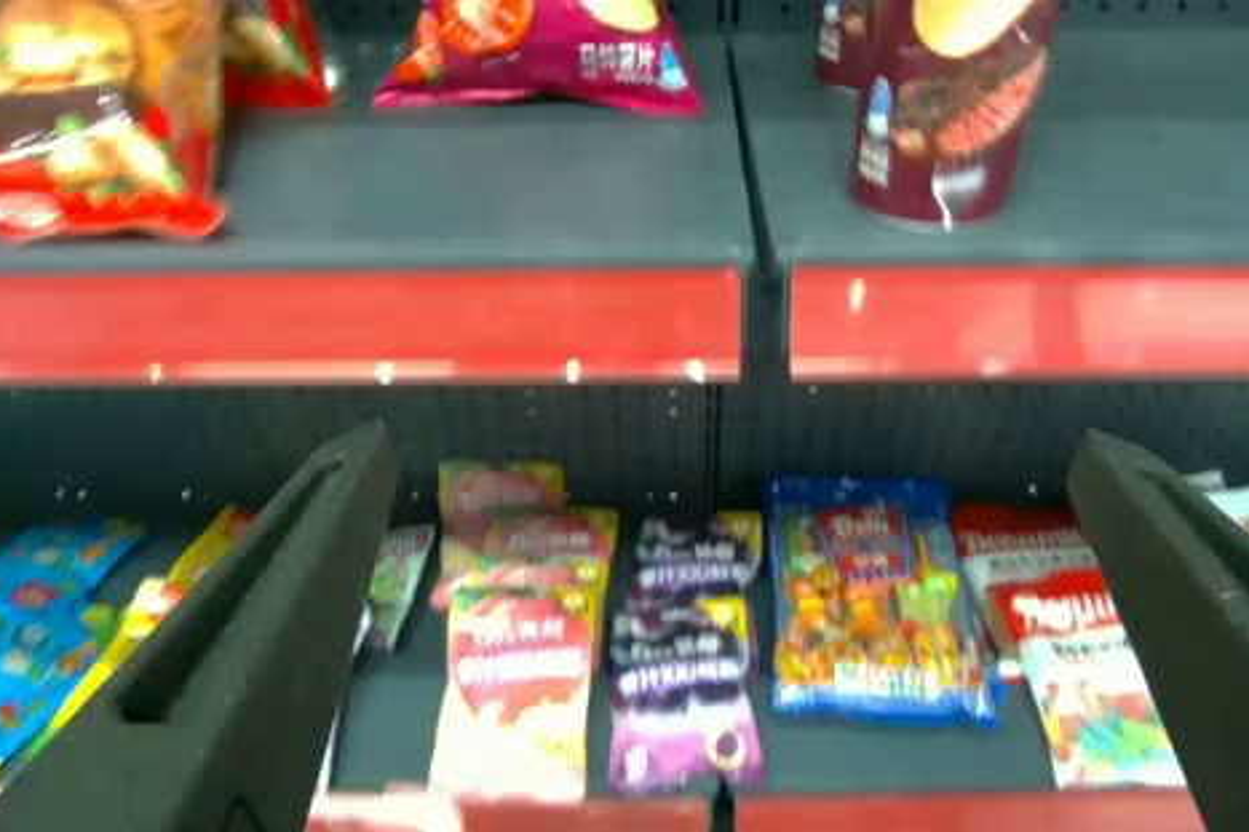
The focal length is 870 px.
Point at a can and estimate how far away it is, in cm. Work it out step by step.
Pixel: (961, 49)
Endpoints: (866, 96), (1025, 118)
Span in the image = √((1025 - 866)² + (118 - 96)²) = 161 px
Actual span ≈ 5.8 cm
Depth = focal length · actual span / span in the image = 870 · 5.8 / 161 = 31.3 cm
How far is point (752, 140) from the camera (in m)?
0.40
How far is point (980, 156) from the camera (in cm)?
31.1
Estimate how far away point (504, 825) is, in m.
0.61
